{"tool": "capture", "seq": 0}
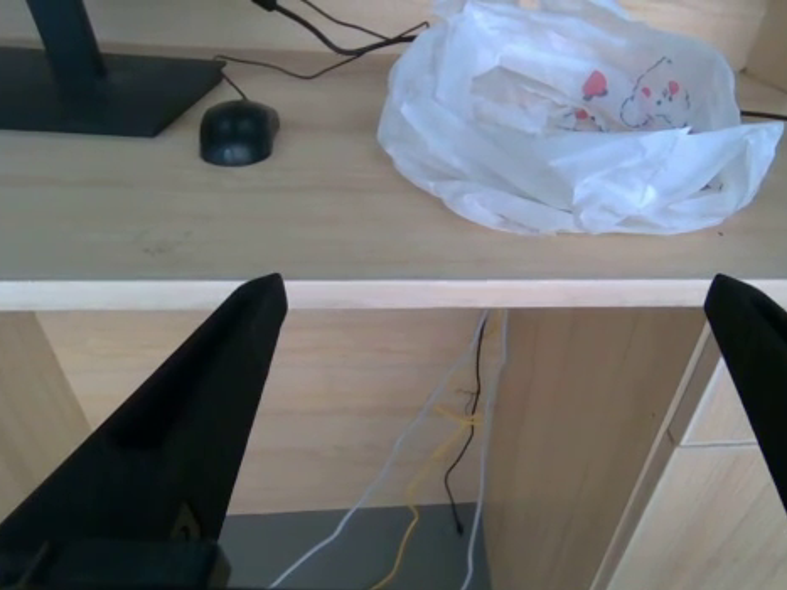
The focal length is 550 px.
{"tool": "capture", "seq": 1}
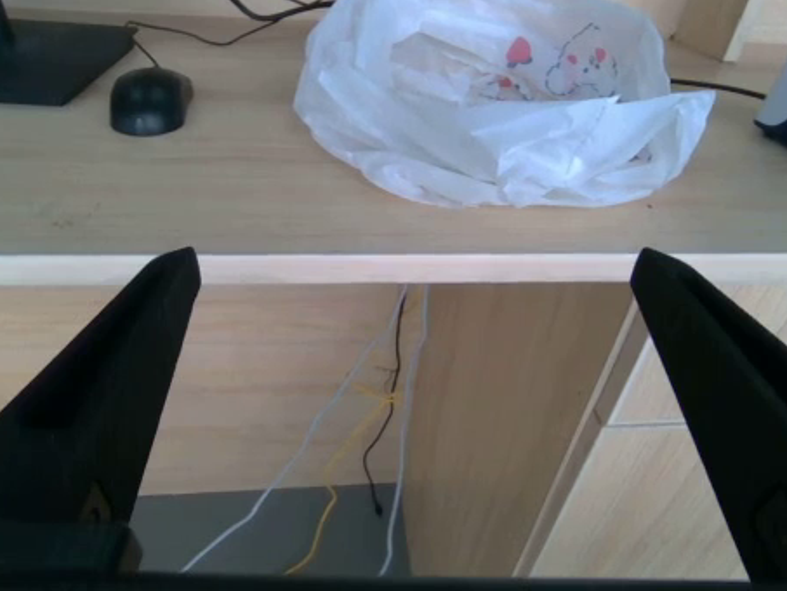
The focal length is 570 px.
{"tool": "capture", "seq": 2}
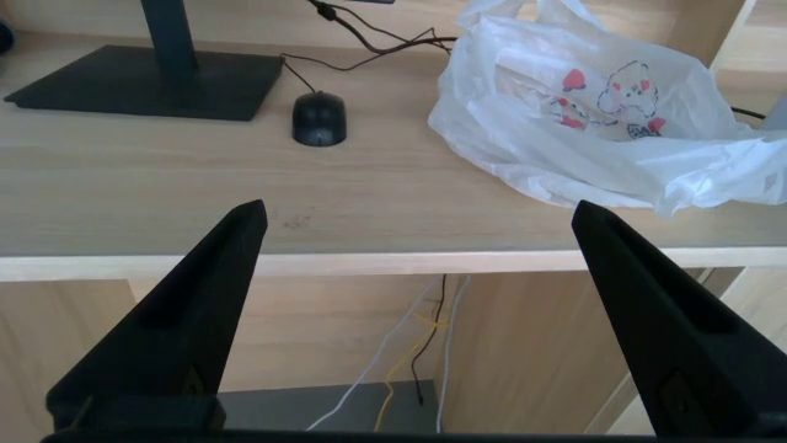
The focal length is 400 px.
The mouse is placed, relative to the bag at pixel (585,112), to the left in this shot.
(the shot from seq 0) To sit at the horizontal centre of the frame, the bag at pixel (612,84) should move left.
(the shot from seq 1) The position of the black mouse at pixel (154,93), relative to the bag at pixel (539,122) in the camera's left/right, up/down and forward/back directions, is 22.6cm left, 6.9cm up and 16.0cm forward.
